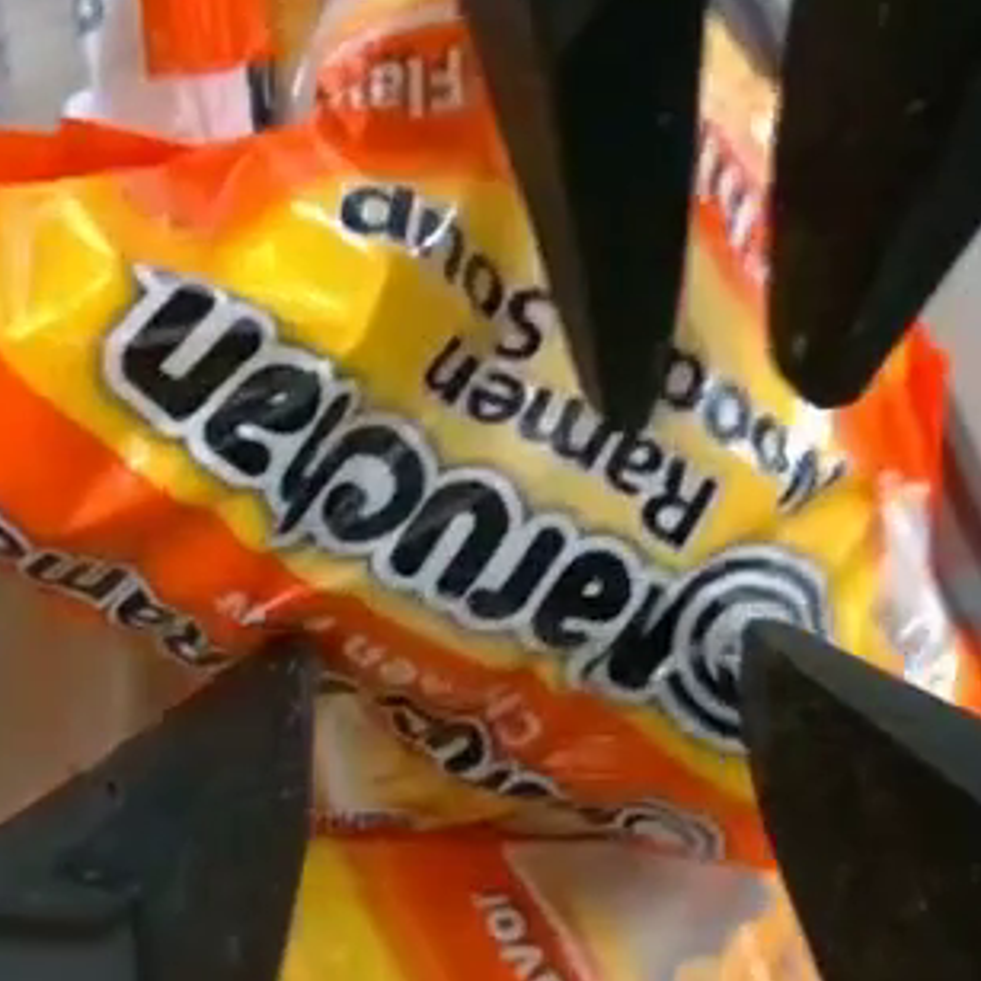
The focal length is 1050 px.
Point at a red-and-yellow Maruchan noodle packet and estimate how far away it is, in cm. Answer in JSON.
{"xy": [202, 365], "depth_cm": 9.8}
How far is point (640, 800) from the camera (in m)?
0.126
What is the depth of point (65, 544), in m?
0.102
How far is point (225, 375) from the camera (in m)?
0.098
